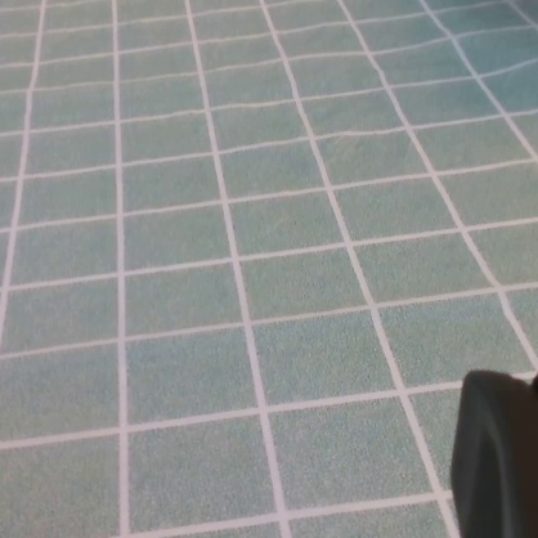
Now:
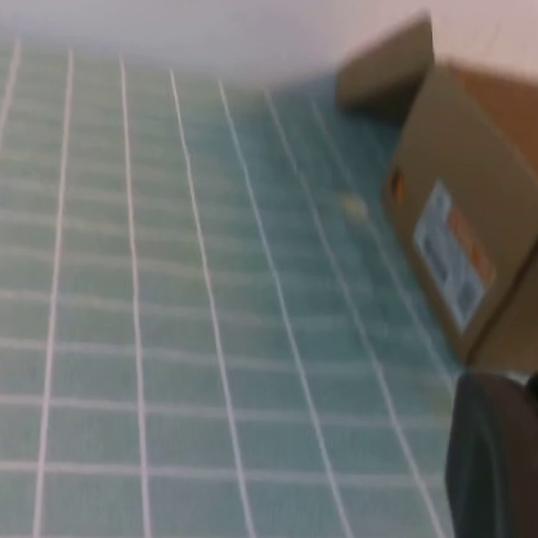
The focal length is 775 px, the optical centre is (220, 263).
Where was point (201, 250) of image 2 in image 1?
[356, 33]
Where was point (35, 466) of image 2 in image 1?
[227, 255]
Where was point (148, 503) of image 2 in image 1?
[360, 267]
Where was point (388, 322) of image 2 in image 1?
out of view
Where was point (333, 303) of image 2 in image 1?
[527, 45]
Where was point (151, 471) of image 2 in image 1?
[355, 238]
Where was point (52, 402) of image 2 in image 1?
[230, 198]
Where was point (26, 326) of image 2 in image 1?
[185, 139]
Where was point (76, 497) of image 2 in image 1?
[279, 274]
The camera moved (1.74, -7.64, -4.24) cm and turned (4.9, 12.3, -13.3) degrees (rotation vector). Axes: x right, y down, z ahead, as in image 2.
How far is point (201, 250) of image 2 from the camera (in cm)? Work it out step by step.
In image 1: (356, 33)
Lens distortion: small
Without the rotation = (356, 33) rotated by (-4.9, -12.3, 13.3) degrees = (228, 124)
Parallax in y = 124 - 250 = -126 px
Pixels from centre = 124 - 263 = -139 px
Depth = (focal length * move down - pixels from centre * move ahead) / parallax = (775 * (-7.64) - (-139) * (-4.24)) / (-126) = (-5921 - 589.36) / (-126) = -6510.36 / (-126) = 51.7 cm
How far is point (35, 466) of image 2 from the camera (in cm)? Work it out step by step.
In image 1: (227, 255)
Lens distortion: small
Without the rotation = (227, 255) rotated by (-4.9, -12.3, 13.3) degrees = (53, 304)
Parallax in y = 304 - 466 = -162 px
Pixels from centre = 304 - 263 = 41 px
Depth = (focal length * move down - pixels from centre * move ahead) / parallax = (775 * (-7.64) - 41 * (-4.24)) / (-162) = (-5921 - (-173.84)) / (-162) = -5747.16 / (-162) = 35.5 cm
